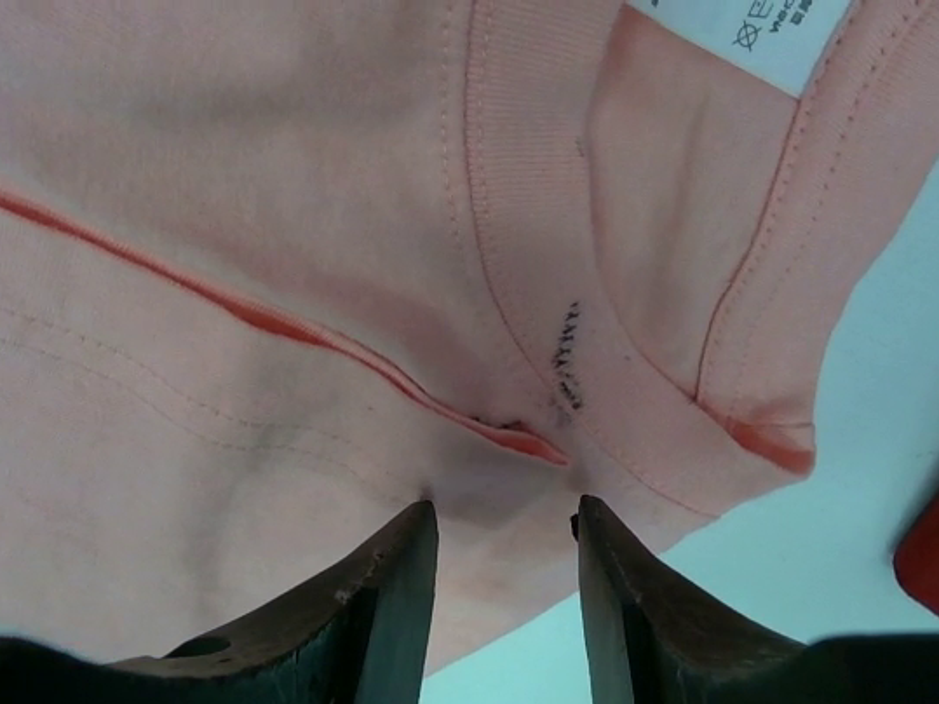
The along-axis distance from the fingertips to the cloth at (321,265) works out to 0.7 in.
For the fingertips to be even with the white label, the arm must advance 1.4 in.
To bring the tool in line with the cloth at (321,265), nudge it left.
